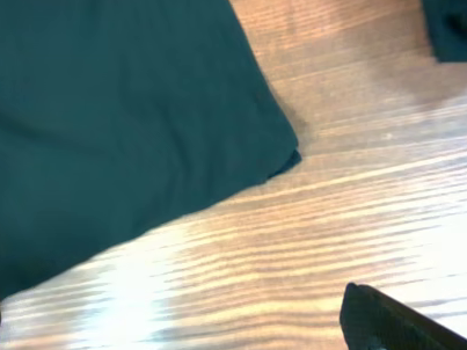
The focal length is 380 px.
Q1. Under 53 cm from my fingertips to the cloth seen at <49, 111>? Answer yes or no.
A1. Yes

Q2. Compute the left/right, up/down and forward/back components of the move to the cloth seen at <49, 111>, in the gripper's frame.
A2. Left by 12.8 cm, down by 3.6 cm, forward by 28.1 cm

